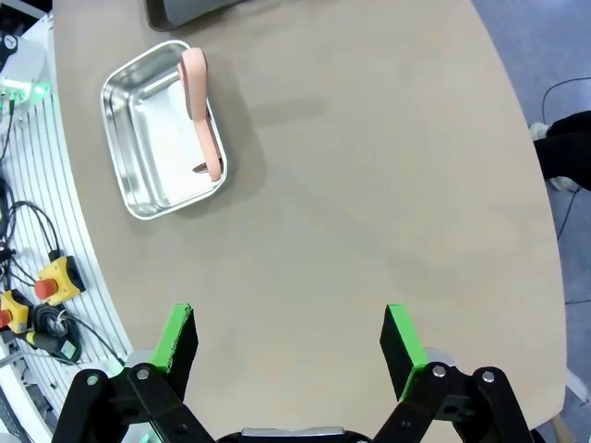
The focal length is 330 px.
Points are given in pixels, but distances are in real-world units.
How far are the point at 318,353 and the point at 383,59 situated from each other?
14.08 inches

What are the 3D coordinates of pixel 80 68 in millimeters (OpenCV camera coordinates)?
(-324, -238, 388)

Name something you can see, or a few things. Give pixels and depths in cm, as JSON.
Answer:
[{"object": "table", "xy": [369, 184], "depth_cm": 36.2}]

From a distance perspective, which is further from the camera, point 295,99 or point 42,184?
point 42,184

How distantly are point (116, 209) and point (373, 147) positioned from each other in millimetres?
332

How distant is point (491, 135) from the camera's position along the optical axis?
0.340 metres

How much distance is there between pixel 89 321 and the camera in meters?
0.589

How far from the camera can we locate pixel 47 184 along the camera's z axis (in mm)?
570

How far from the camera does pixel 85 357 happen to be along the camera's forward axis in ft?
1.968

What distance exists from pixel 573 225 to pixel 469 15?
126.3cm

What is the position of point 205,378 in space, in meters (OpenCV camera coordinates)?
(-0.123, 0.204, 0.408)

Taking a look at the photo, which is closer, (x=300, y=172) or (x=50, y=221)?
(x=300, y=172)

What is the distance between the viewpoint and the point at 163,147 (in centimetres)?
38.3

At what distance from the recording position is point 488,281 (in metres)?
0.357

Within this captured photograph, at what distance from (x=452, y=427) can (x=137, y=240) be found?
50.5cm

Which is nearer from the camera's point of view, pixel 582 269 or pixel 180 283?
pixel 180 283

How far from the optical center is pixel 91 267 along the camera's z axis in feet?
1.885

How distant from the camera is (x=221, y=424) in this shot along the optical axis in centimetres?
41.4
